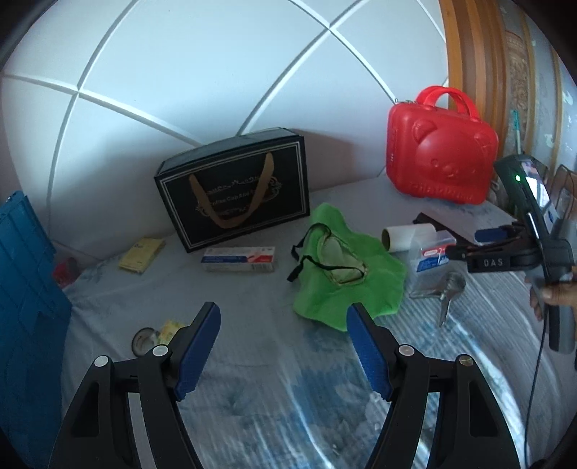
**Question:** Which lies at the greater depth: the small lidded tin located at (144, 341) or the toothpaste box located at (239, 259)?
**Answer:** the toothpaste box

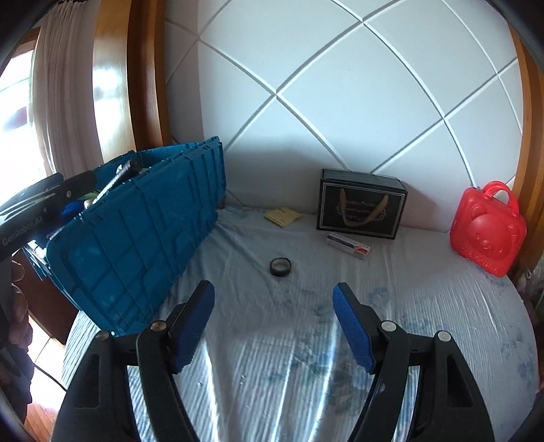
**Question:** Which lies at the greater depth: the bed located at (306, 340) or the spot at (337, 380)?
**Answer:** the bed located at (306, 340)

